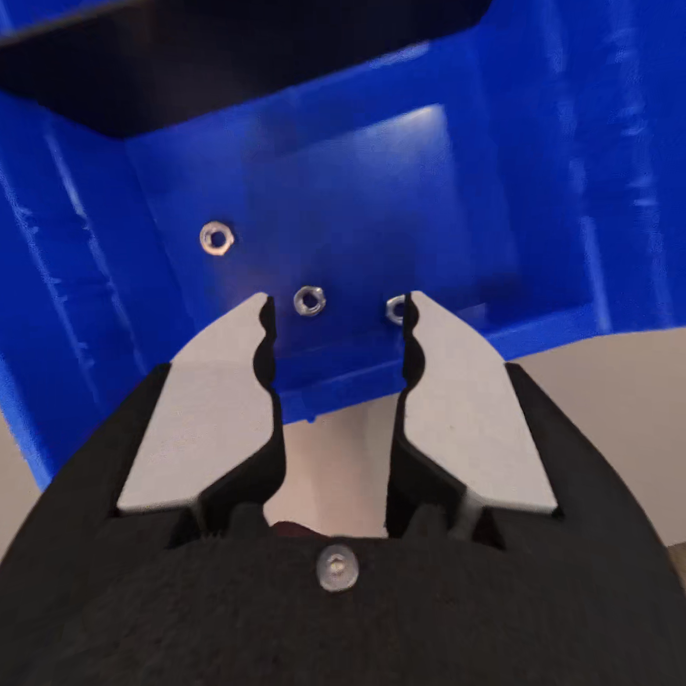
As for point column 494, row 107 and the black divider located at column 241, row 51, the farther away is point column 494, row 107.
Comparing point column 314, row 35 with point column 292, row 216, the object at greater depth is point column 292, row 216.
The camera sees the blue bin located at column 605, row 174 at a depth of 5 inches.
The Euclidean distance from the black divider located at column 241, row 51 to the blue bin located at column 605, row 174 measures 6 inches.
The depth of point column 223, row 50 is 5 inches.
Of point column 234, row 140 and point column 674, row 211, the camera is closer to point column 674, row 211.
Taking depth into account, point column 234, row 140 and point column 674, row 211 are 7 inches apart.
